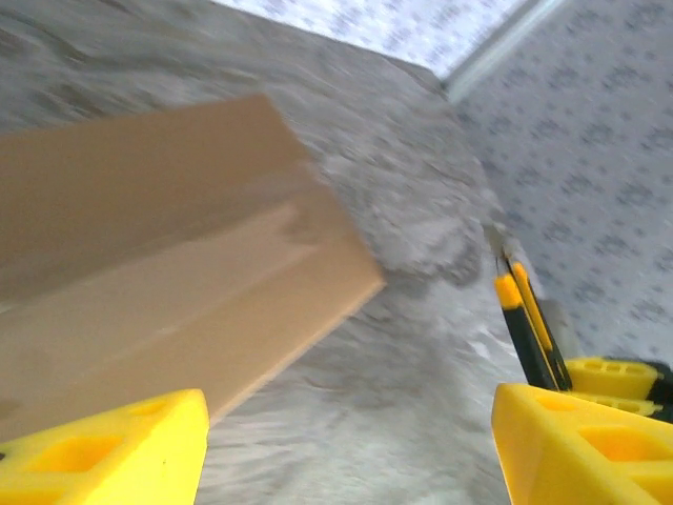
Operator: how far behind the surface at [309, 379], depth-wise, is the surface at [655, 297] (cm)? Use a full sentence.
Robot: Along the optical axis, the surface at [655, 297] is offset behind the surface at [309, 379] by 26.6 centimeters.
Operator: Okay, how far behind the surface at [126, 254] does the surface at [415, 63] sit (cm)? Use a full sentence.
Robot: Measured from the camera, the surface at [415, 63] sits behind the surface at [126, 254] by 61.0 centimeters.
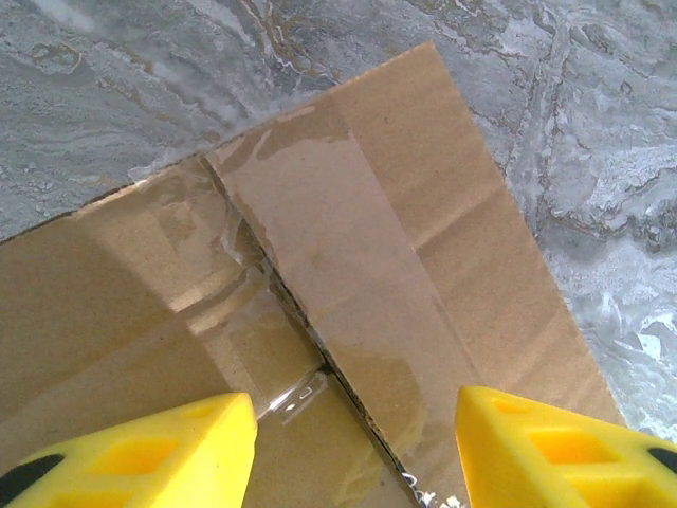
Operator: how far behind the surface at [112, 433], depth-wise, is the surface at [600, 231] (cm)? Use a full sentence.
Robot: Along the optical axis, the surface at [600, 231] is offset behind the surface at [112, 433] by 28.5 centimeters.
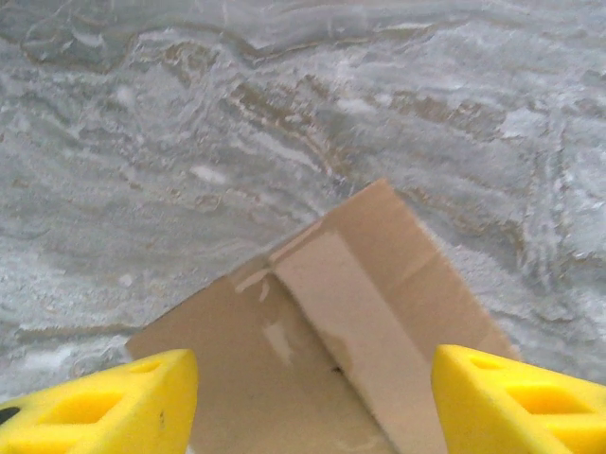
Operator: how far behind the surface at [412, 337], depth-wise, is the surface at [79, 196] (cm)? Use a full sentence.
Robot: Along the optical axis, the surface at [79, 196] is offset behind the surface at [412, 337] by 16.3 centimeters.
